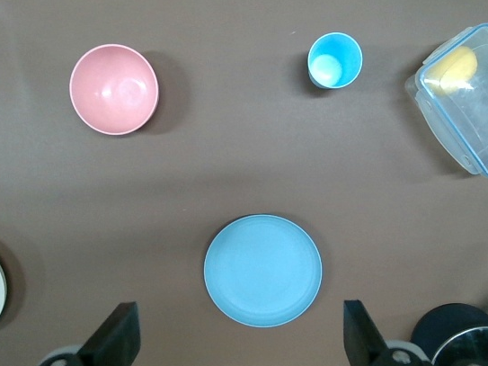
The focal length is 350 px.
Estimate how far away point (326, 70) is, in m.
0.552
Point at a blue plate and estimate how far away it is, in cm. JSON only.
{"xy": [261, 271], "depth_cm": 60.6}
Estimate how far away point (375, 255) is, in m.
0.599
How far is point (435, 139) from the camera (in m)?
0.568
